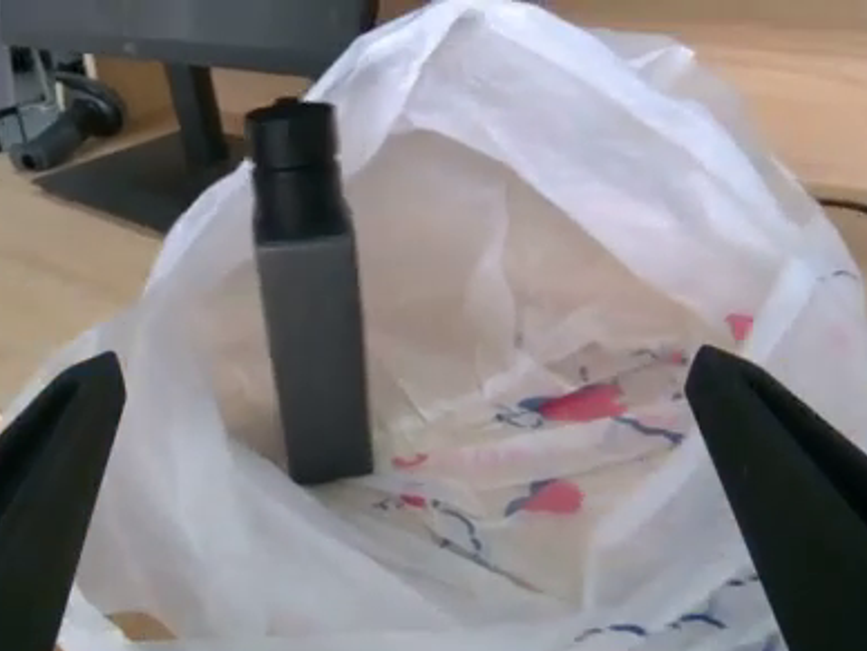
true length of the bottle ... 14.3 cm.
the bottle est. width ... 3.4 cm.
which farther the bag or the bottle ... The bottle.
spatial distance the bottle to the bag ... 13.9 cm.
